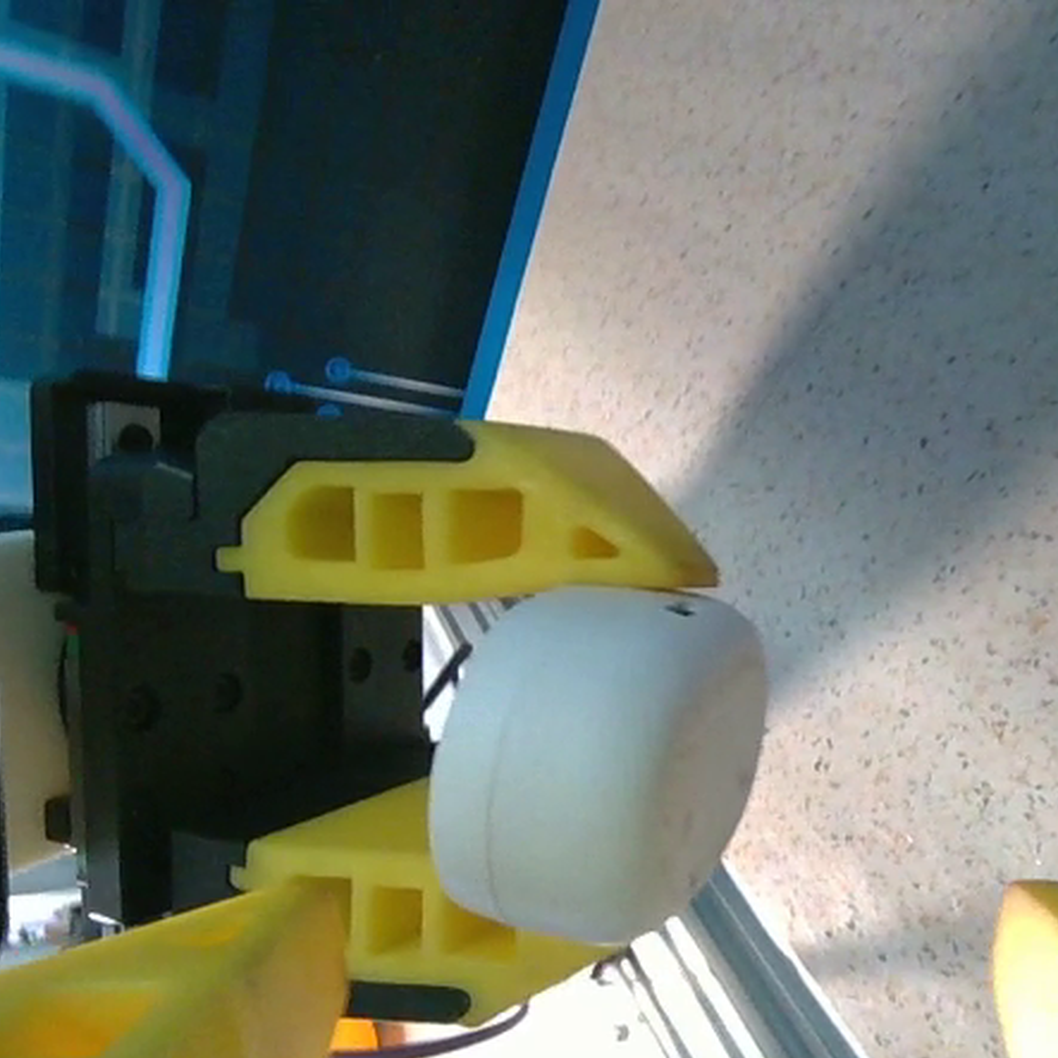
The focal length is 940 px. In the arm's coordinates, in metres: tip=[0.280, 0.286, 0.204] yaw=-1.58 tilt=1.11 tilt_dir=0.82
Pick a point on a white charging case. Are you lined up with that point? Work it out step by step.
White charging case: at (593, 765)
Going straight down, the gripper lands: right of the image
Offset right in the image ≈ -0.008 m
Offset up in the image ≈ 0.016 m
Image right, in the arm's axes = (cos(yaw), sin(yaw)) = (cos(-1.58), sin(-1.58)) = (-0.009, -1.000)
Image up, in the arm's axes = (-sin(yaw), cos(yaw)) = (1.000, -0.009)
Move = offset right × image right + offset up × image up = -0.008 × (-0.009, -1.000) + 0.016 × (1.000, -0.009) = (0.016, 0.008) m
Target = tip + move = (0.280, 0.286) + (0.016, 0.008) = (0.296, 0.294) m
Length of the move = √(0.016² + 0.008²) = 0.018 m
Lined up (within 0.02 m)? 0.018 < 0.02, so yes
